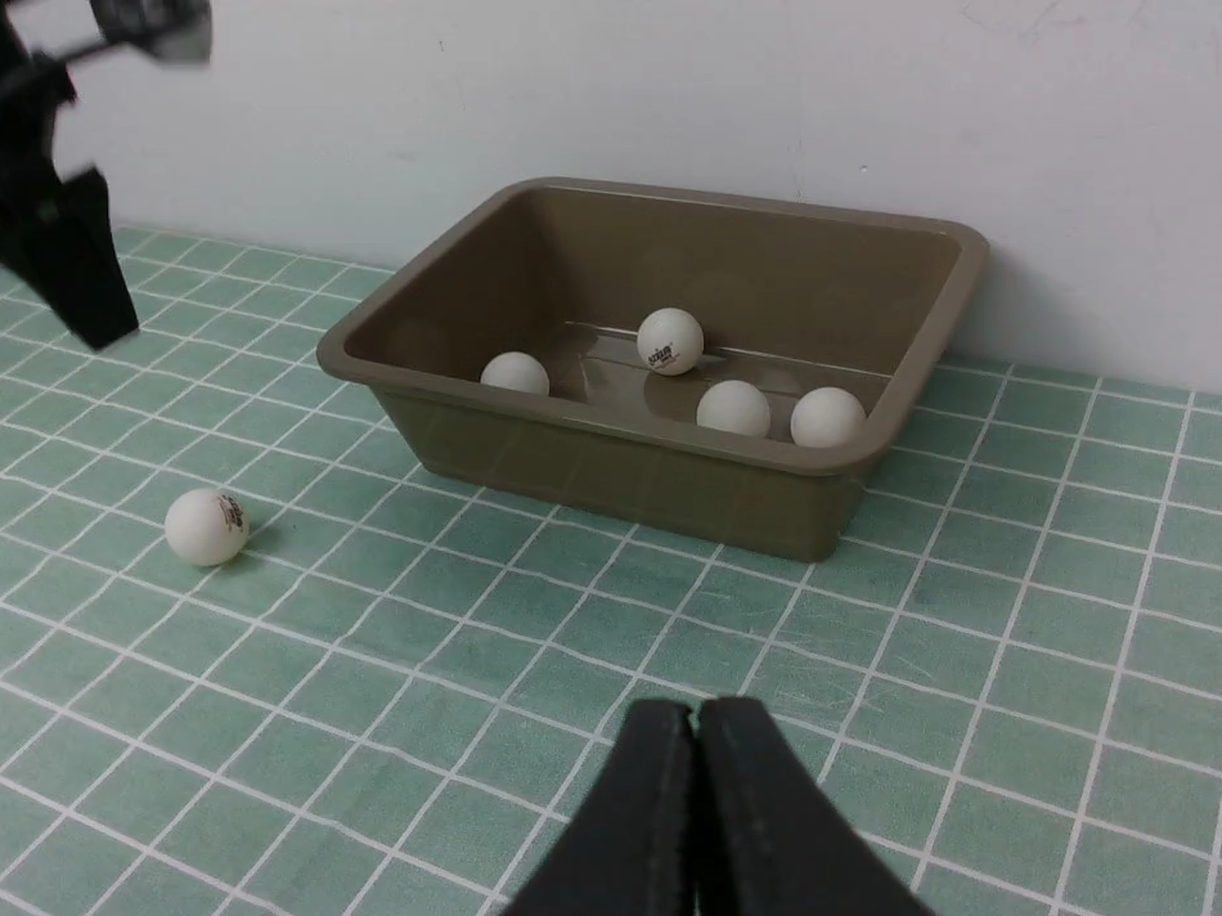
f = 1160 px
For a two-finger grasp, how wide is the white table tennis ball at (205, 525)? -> around 4.1cm
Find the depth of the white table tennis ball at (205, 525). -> around 60.5cm
